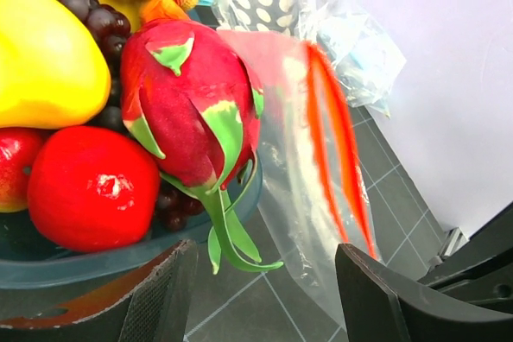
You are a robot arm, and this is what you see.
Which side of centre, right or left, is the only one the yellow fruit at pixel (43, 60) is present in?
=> left
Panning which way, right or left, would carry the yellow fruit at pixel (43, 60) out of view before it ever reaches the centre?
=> right
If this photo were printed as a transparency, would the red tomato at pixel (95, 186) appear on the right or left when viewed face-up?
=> left
